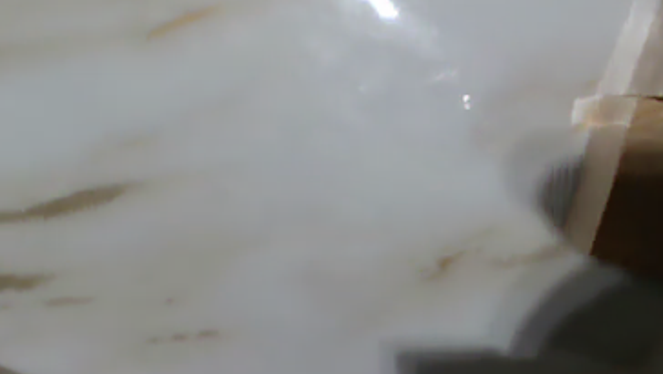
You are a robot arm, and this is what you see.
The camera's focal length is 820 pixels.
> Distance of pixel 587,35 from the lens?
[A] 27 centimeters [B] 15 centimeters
A
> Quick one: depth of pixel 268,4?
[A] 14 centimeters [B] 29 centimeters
B
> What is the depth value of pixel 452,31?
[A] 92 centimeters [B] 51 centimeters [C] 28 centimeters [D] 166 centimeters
C
